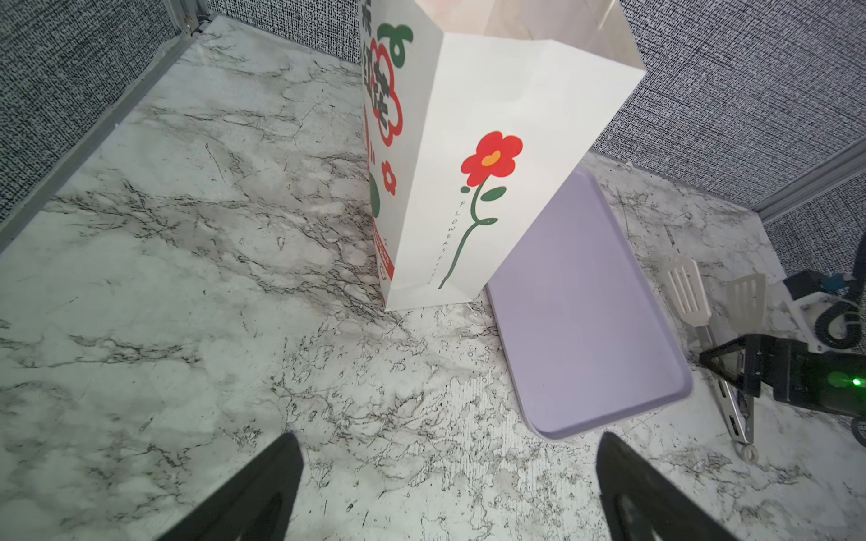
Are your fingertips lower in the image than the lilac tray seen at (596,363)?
yes
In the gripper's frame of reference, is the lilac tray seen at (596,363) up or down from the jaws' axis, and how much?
0.180 m down
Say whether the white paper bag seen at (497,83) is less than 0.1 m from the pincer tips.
no
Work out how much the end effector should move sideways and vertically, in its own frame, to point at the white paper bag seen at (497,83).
0.026 m right, 0.100 m up
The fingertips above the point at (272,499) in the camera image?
yes
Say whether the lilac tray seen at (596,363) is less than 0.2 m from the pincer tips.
no
